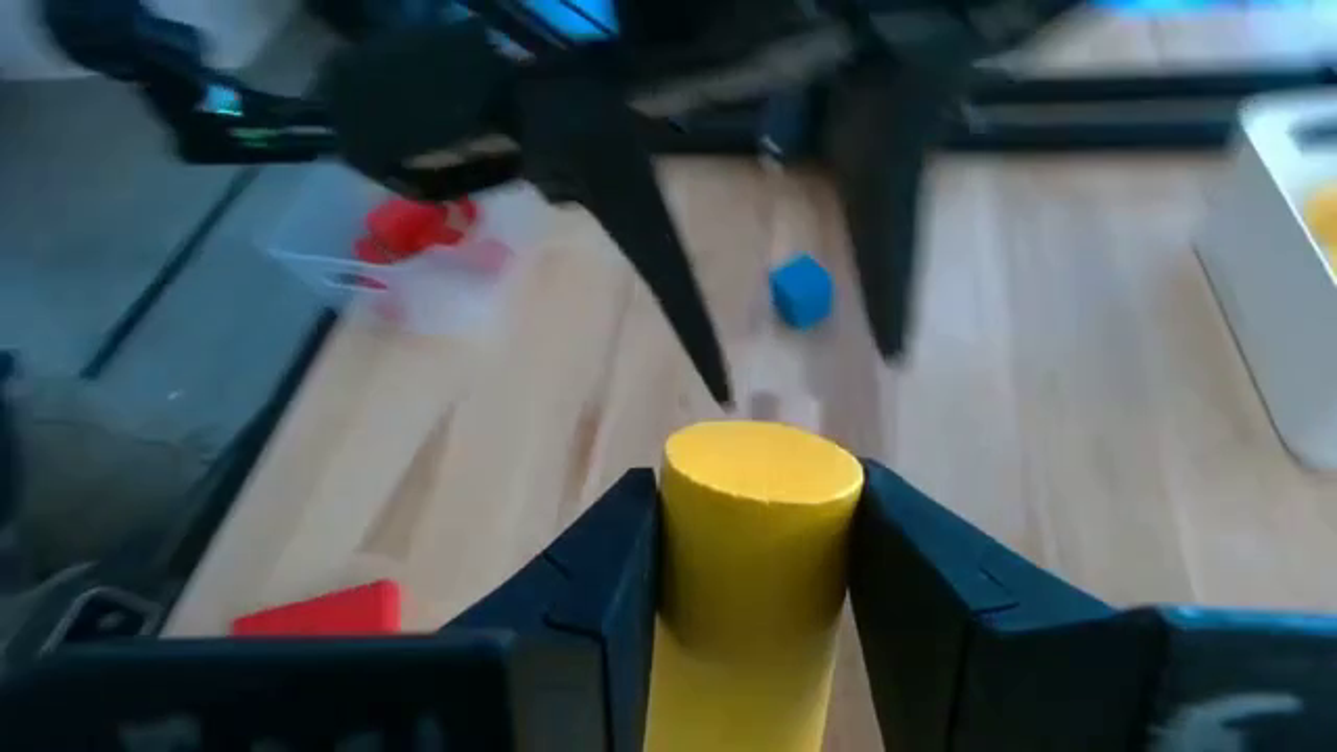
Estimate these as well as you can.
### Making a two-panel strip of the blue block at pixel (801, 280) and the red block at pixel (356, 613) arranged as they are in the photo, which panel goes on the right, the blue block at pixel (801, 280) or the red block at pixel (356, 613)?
The blue block

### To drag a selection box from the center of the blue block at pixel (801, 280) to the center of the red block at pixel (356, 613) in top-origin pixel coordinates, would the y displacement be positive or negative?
Positive

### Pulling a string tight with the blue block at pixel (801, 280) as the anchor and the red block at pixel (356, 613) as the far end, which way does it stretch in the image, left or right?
Left

